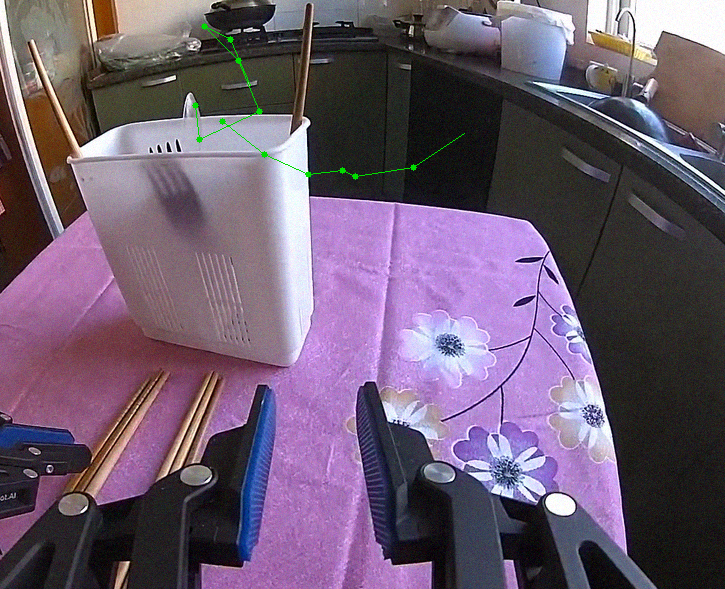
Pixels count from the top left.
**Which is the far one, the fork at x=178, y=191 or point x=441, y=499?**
fork at x=178, y=191

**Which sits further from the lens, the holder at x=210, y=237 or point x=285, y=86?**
point x=285, y=86

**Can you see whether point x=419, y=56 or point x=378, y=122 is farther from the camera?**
point x=378, y=122

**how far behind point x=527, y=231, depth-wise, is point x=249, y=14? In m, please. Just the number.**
0.97

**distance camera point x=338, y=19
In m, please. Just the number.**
1.82

